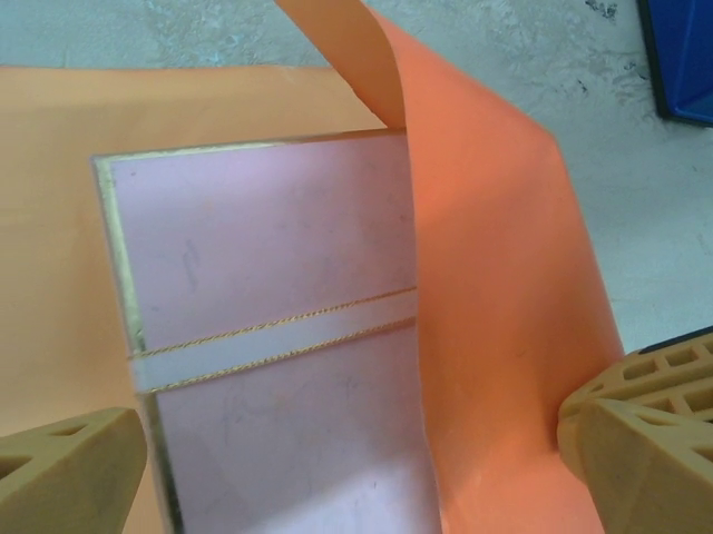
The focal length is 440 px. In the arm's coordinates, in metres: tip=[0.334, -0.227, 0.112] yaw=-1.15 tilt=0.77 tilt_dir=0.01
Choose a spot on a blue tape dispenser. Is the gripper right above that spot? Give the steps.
Blue tape dispenser: at (680, 57)
Spot straight below the gripper: (272, 396)
Error right in the picture ≈ 0.260 m
Error up in the picture ≈ 0.217 m
Picture right, in the arm's axes = (cos(yaw), sin(yaw)) = (cos(-1.15), sin(-1.15)) = (0.408, -0.913)
Picture up, in the arm's axes = (-sin(yaw), cos(yaw)) = (0.913, 0.408)
Move = error right * picture right + error up * picture up = 0.260 * (0.408, -0.913) + 0.217 * (0.913, 0.408) = (0.304, -0.149) m
New position = tip + move = (0.334, -0.227) + (0.304, -0.149) = (0.638, -0.376) m
Distance to move = sqrt(0.304^2 + (-0.149)^2) = 0.339 m
Lined up (within 0.02 m)? 0.339 >= 0.02, so no
